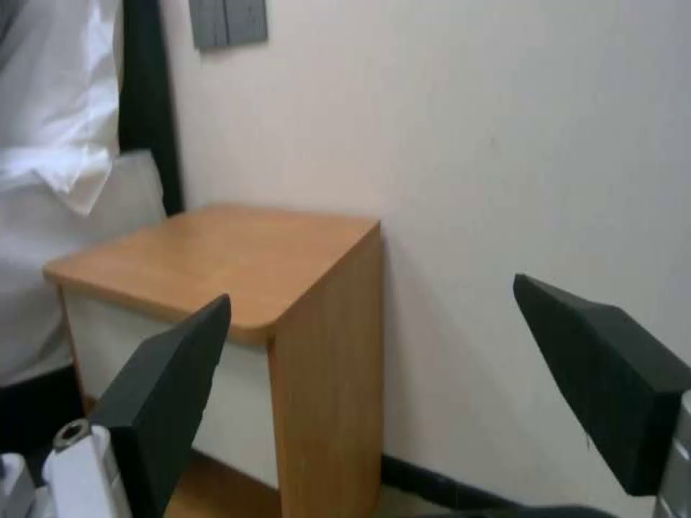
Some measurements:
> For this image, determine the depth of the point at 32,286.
approx. 523 mm
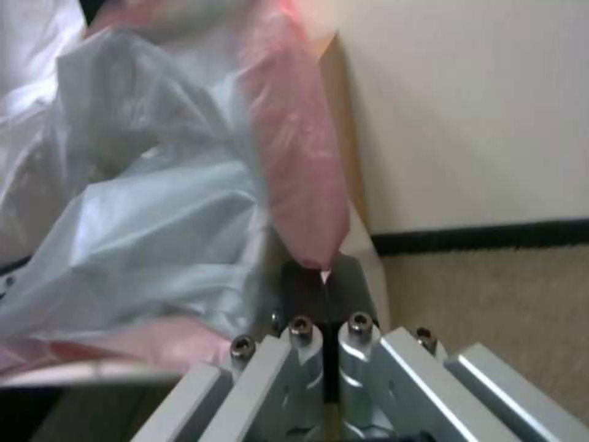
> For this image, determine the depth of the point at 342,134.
approx. 581 mm
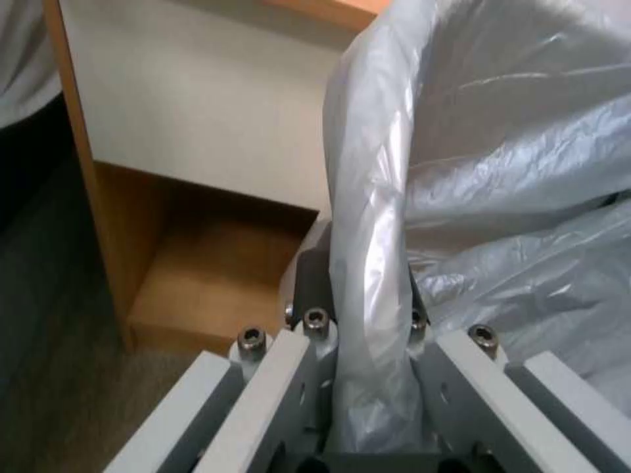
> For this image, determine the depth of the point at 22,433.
approx. 421 mm
